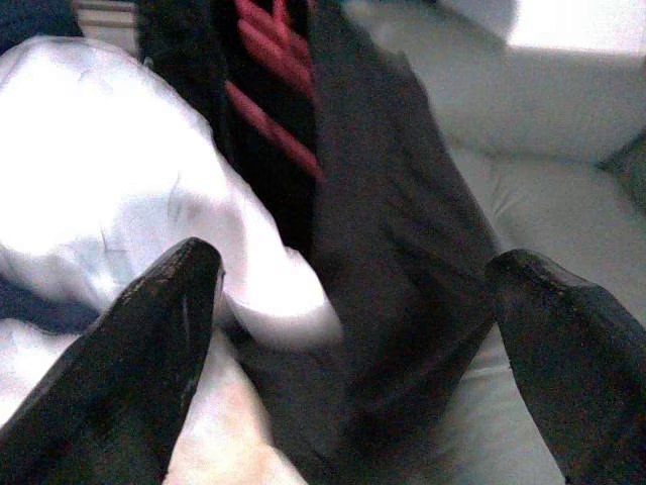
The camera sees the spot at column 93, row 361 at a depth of 60 millimeters.
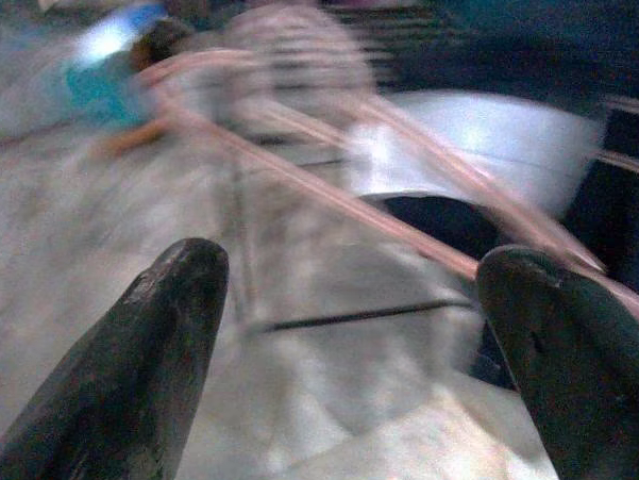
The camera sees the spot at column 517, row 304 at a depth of 83 millimeters.
